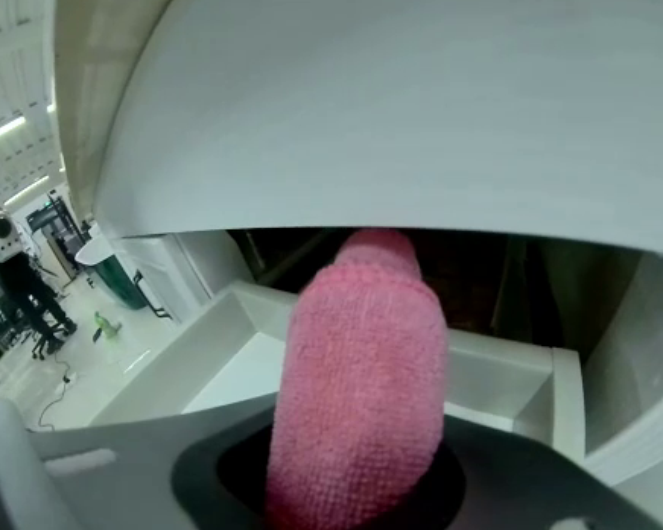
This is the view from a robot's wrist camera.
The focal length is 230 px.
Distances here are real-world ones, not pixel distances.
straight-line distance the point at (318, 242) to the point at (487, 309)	50.0 cm
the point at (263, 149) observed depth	6.3 cm
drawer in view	True
